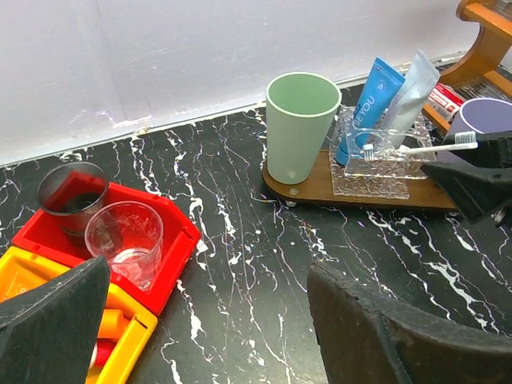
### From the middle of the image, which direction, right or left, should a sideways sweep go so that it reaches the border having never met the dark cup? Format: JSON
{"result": "right"}

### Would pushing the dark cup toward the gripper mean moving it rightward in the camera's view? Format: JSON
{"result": "yes"}

